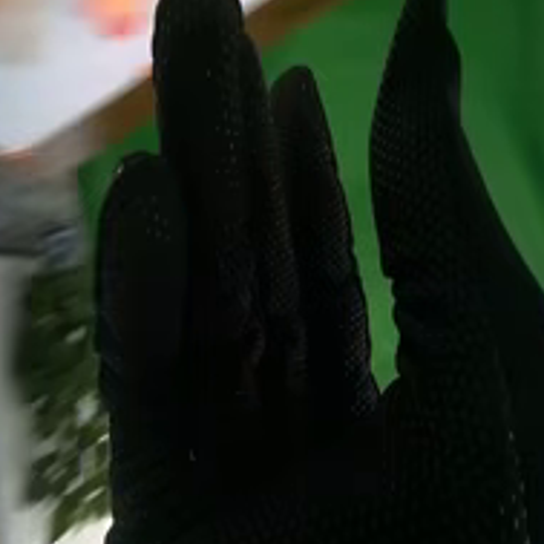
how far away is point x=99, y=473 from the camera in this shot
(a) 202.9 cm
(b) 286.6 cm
b
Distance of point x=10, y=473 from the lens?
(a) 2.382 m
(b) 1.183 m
a
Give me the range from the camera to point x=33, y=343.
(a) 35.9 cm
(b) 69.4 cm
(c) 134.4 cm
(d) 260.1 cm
d
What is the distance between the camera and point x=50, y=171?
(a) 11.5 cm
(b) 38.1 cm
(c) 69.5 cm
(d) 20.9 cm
b
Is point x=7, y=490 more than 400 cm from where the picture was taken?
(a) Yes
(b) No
b
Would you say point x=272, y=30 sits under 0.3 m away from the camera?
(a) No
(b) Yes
a
